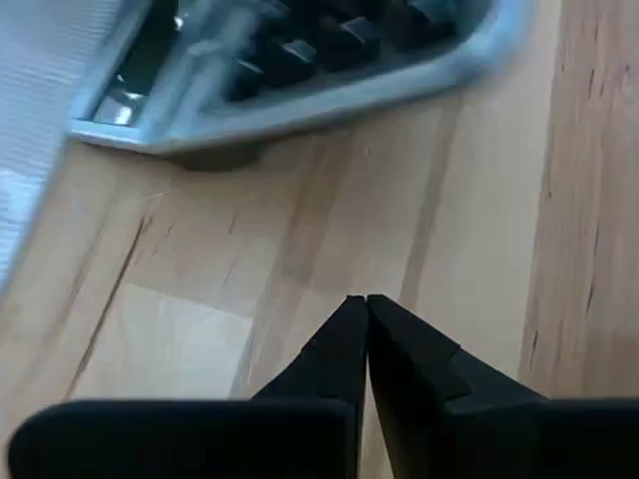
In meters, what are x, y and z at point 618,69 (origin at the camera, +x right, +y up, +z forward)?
(0.133, 0.076, 0.188)

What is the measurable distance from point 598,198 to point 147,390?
17.5cm

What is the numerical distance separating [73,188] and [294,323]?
0.089m

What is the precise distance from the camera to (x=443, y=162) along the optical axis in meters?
0.164

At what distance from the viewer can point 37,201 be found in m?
0.147

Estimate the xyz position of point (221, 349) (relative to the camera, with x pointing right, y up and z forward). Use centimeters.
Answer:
(-3.0, -3.4, 13.5)

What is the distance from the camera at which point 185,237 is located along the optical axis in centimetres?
14.6

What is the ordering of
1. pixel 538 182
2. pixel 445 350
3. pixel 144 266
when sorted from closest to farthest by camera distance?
pixel 445 350, pixel 144 266, pixel 538 182

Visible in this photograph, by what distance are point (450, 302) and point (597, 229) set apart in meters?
0.067

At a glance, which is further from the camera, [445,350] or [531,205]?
[531,205]

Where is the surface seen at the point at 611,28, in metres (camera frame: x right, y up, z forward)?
(0.136, 0.098, 0.196)

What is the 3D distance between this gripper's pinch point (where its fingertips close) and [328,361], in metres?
0.042

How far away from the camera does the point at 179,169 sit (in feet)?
0.507

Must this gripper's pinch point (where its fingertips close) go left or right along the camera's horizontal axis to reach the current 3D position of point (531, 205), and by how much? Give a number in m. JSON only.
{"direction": "right", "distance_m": 0.068}

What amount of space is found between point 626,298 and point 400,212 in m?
0.088

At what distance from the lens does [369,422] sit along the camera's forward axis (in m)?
0.131

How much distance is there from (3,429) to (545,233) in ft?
0.610

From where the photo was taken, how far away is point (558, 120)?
176 mm

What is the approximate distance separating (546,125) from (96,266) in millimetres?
178

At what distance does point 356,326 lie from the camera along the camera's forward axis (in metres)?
0.083

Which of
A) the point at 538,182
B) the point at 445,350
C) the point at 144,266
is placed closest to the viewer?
the point at 445,350

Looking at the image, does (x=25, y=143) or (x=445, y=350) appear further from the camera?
(x=25, y=143)

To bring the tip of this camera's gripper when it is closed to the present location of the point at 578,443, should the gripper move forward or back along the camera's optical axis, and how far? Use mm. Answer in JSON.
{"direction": "back", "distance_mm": 75}

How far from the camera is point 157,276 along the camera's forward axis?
0.463 ft

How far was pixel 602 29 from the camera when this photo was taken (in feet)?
0.639

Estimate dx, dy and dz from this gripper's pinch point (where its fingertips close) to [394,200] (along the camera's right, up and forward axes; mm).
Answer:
(15, 34, 48)
